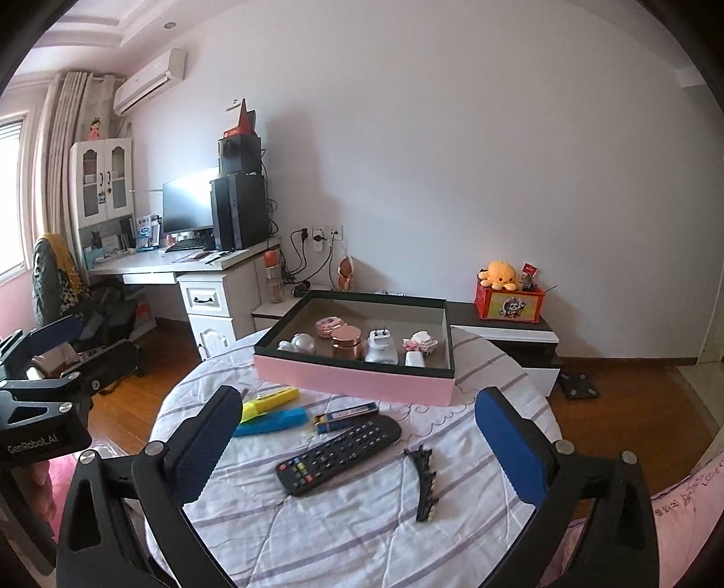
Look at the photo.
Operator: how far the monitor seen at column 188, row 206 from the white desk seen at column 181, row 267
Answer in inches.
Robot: ~21.9 in
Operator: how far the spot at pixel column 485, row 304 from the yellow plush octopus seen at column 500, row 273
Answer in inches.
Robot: ~6.2 in
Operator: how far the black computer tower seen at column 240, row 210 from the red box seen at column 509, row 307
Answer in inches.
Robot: ~52.5 in
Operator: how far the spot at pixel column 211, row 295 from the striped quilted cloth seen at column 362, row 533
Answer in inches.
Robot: ~44.9 in
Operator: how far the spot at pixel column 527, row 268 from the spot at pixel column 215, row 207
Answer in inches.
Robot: ~62.4 in
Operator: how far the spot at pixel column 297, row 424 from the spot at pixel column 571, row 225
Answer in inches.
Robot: ~62.0 in
